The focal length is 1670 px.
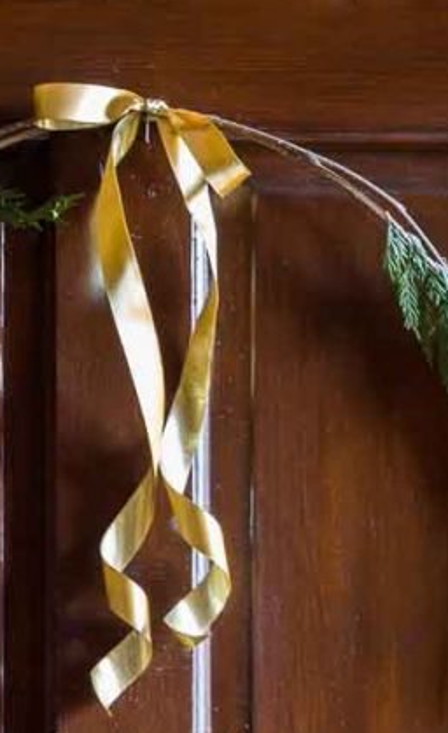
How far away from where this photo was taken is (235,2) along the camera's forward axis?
3.81ft

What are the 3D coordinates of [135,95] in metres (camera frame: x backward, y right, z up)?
(-1.12, -0.06, 0.18)

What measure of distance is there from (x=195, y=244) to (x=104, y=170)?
0.08m

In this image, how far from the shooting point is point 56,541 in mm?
1122

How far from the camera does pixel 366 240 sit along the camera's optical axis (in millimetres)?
1166

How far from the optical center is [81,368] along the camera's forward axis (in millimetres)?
1134

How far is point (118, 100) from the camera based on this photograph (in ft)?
3.64

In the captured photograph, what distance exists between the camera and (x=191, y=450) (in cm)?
111

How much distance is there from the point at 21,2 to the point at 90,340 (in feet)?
0.77

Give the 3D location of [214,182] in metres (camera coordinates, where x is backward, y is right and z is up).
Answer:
(-1.12, -0.01, 0.12)

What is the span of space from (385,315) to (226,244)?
121 mm

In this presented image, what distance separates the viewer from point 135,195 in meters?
1.15

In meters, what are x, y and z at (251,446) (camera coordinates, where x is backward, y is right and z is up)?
(-1.15, 0.02, -0.06)

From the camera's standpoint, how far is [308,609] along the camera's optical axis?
3.77 feet

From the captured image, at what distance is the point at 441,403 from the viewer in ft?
3.83

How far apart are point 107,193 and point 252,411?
7.1 inches

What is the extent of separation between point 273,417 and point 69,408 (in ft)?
0.47

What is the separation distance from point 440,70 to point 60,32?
261 millimetres
